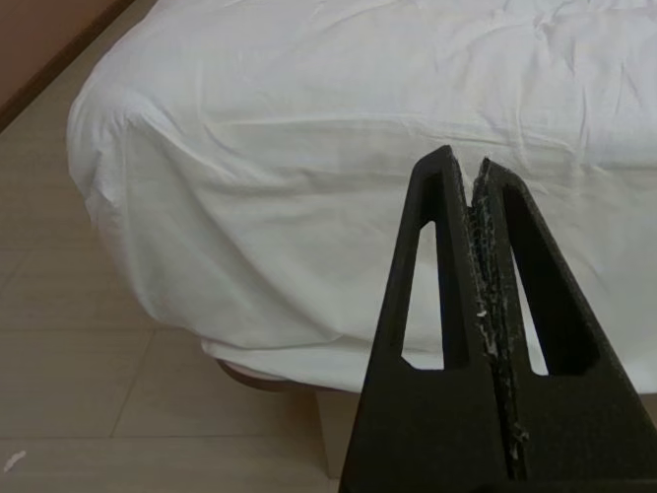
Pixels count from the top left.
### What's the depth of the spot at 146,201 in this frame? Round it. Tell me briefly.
Relative to the camera, the spot at 146,201 sits at a depth of 21 inches.

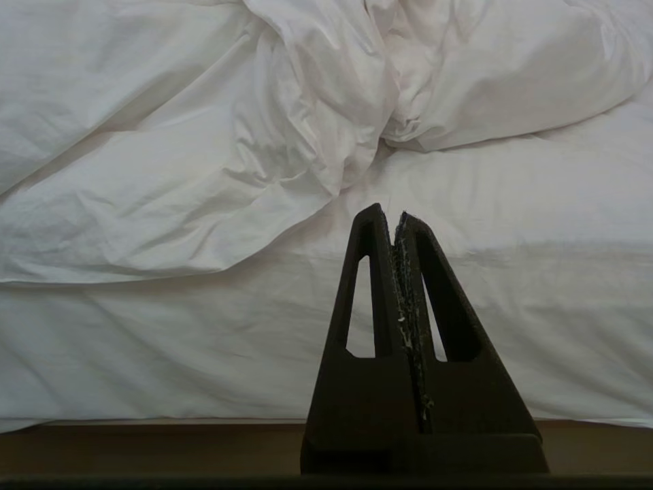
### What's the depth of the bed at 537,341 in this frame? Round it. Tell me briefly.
Relative to the camera, the bed at 537,341 sits at a depth of 16 inches.

